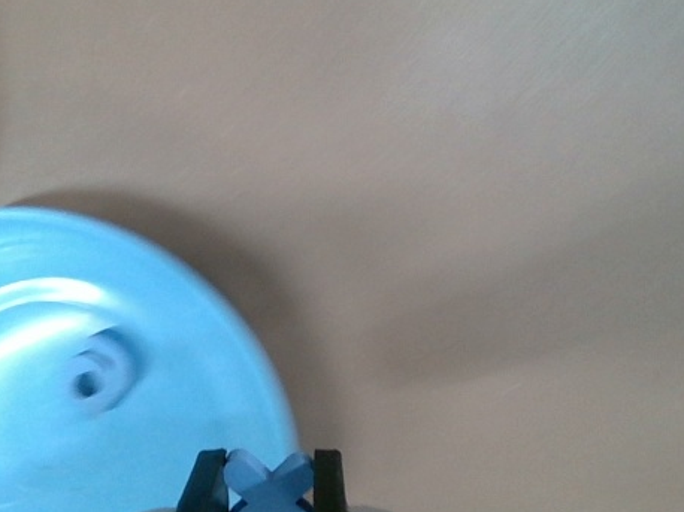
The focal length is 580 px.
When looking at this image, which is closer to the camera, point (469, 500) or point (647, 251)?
point (647, 251)

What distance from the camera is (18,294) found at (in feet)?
0.738

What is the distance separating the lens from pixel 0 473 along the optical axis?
239 millimetres

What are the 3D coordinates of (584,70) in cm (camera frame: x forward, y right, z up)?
(20.7, 8.4, 6.4)

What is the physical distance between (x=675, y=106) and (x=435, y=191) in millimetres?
87

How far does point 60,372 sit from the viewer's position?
231 mm

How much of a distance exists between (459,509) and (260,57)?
0.195m

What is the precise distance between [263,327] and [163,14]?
4.85 inches

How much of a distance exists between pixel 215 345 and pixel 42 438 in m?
0.091

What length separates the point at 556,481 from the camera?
0.234 m

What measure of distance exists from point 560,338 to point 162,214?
0.526 feet

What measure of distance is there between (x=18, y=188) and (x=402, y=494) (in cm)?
19.9

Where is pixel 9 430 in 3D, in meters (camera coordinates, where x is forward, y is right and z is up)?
(0.236, -0.143, -0.075)

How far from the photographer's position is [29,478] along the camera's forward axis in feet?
0.785

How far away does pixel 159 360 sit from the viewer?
227 millimetres

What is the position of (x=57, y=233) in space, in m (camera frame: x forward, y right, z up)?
(0.211, -0.107, 0.008)

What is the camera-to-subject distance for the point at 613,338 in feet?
0.732

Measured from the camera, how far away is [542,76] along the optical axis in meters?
0.208

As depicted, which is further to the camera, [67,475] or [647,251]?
[67,475]

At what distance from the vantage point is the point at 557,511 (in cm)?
23.6
